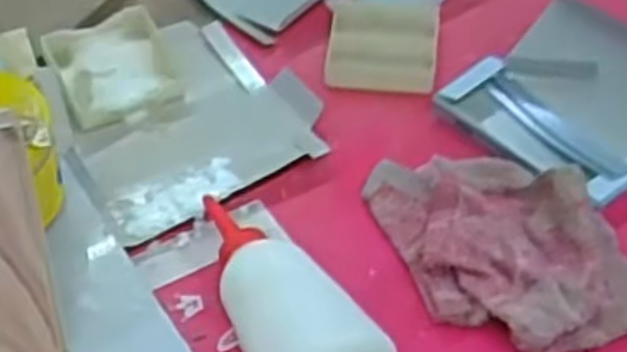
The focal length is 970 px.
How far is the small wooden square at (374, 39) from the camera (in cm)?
64.7
